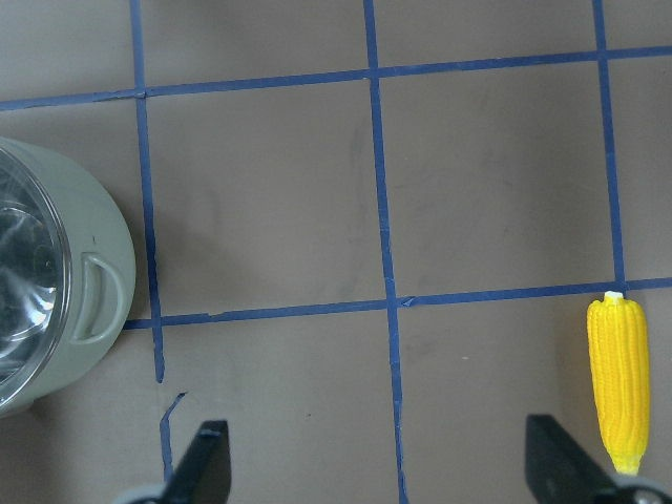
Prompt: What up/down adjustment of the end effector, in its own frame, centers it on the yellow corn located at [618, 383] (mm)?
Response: Down by 98 mm.

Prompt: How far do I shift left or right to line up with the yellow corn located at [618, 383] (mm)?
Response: Right by 253 mm.

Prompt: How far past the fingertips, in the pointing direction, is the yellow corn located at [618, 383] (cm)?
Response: 29.8 cm.

